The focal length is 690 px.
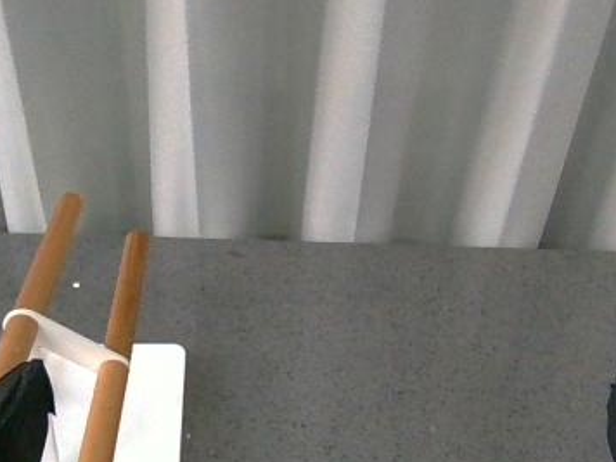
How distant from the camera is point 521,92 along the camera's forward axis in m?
0.607

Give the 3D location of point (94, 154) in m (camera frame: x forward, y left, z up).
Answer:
(0.632, 0.199, 0.071)

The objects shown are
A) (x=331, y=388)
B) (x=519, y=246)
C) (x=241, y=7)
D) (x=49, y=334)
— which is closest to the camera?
(x=49, y=334)

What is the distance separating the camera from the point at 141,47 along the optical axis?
1.909 ft

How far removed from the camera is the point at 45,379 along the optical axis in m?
0.099

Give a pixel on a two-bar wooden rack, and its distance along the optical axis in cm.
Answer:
(97, 412), 29.8 cm

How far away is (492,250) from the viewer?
27.18 inches

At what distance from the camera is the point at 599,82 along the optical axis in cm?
63.1

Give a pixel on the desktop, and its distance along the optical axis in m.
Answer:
[398,409], 0.485 m

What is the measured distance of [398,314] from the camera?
581 millimetres

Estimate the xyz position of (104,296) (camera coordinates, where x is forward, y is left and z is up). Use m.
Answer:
(0.568, 0.171, -0.055)

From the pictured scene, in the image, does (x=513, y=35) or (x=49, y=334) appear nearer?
(x=49, y=334)

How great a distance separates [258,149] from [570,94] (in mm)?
274

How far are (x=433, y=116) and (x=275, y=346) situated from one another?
259 mm

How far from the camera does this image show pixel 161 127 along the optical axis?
60.3 centimetres

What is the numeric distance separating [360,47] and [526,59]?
0.143m

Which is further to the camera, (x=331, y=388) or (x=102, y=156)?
(x=102, y=156)

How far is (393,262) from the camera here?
0.652 meters

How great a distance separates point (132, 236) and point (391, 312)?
24.7 cm
